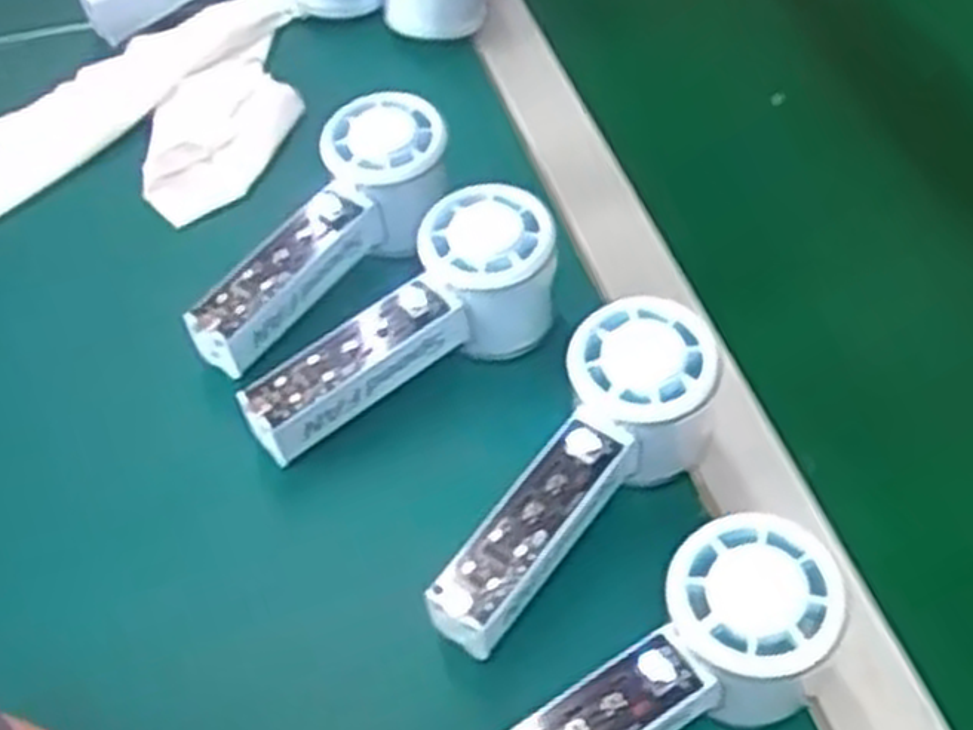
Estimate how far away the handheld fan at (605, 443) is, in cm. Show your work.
Opposite edges: (683, 308), (481, 661)
Physical size ≈ 16.1 cm
Size in the image = √((683 - 481)² + (661 - 308)²) = 407 px
Focal length ≈ 1150 px
Depth = focal length × physical size / size in the image = 1150 × 16.1 / 407 = 45.5 cm
